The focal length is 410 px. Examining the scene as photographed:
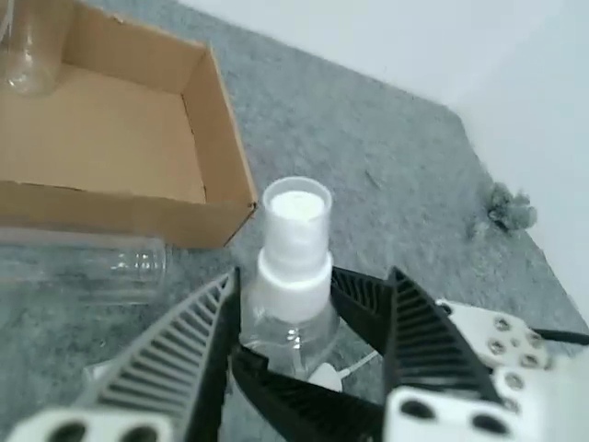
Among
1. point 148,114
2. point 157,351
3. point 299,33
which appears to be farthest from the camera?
point 299,33

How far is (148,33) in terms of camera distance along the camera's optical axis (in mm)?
337

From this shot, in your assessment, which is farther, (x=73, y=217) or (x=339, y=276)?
(x=73, y=217)

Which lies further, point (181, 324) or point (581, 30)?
point (581, 30)

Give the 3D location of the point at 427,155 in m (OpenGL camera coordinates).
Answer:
(0.183, 0.096, -0.574)

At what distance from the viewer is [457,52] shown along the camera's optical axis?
675 mm

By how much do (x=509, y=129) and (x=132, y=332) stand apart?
670 mm

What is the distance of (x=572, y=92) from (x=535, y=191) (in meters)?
0.152

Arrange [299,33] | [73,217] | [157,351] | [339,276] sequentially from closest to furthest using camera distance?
1. [157,351]
2. [339,276]
3. [73,217]
4. [299,33]

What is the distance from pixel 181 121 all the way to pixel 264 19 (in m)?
0.238

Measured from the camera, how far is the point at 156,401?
0.080 metres

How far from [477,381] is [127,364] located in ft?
0.239

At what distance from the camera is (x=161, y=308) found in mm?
254

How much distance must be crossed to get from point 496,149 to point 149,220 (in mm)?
627

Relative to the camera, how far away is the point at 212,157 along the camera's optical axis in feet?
1.122

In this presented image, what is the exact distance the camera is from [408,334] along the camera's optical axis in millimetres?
99

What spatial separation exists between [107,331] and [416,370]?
19.6cm

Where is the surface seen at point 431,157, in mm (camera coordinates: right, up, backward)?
(188, 92, -573)

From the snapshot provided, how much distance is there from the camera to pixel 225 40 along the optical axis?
0.486 metres

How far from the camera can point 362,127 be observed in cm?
53.2

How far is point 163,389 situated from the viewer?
83 millimetres

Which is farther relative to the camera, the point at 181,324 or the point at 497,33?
the point at 497,33

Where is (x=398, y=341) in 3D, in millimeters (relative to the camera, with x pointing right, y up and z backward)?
(24, -27, -97)
